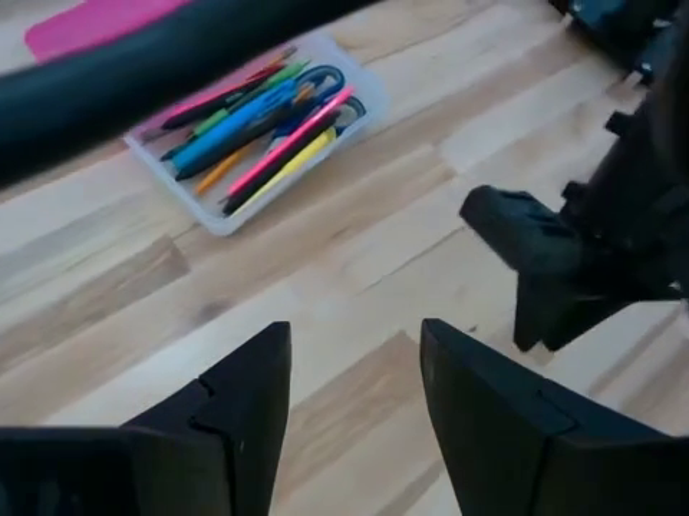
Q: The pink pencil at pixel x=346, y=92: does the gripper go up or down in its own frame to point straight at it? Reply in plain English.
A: Shift up.
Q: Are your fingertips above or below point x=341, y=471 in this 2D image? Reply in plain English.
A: In the 2D image, the fingertips are above point x=341, y=471.
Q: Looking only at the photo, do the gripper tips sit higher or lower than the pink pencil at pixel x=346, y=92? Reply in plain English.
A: The gripper tips are lower in the photo.
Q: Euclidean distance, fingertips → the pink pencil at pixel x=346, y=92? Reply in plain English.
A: Looks like 371 millimetres.
